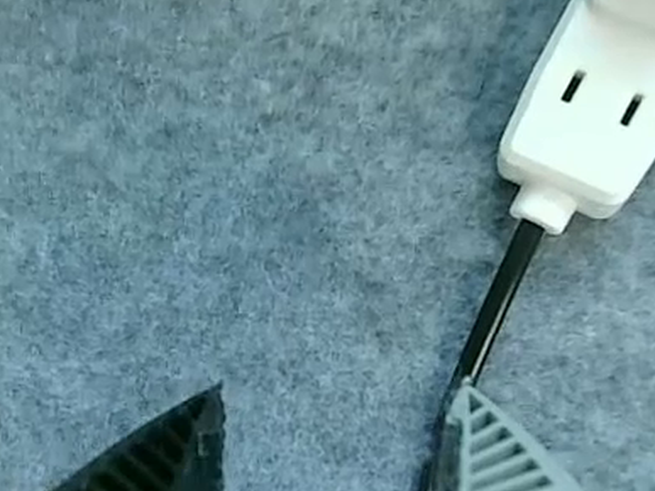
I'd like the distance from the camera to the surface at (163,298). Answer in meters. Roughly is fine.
0.22 m.
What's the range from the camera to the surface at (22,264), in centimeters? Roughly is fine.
22 cm.
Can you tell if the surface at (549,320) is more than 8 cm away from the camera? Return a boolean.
True
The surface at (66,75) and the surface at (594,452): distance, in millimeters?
183 mm.
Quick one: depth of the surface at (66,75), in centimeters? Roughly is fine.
24 cm.
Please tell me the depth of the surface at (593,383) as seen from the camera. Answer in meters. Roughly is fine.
0.19 m.
